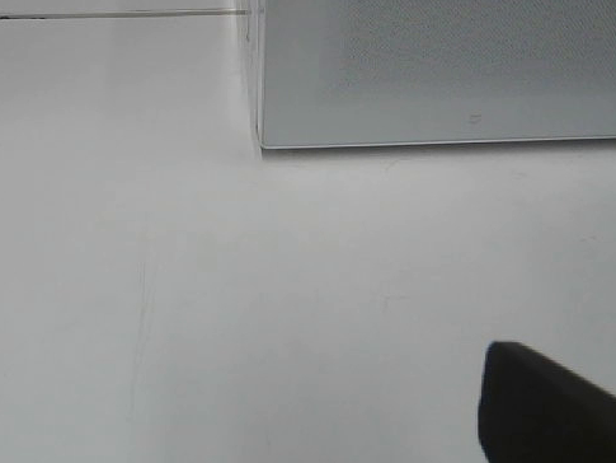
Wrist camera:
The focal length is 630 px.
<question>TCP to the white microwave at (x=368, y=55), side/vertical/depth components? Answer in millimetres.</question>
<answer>Right: 101 mm, up: 39 mm and forward: 366 mm.</answer>
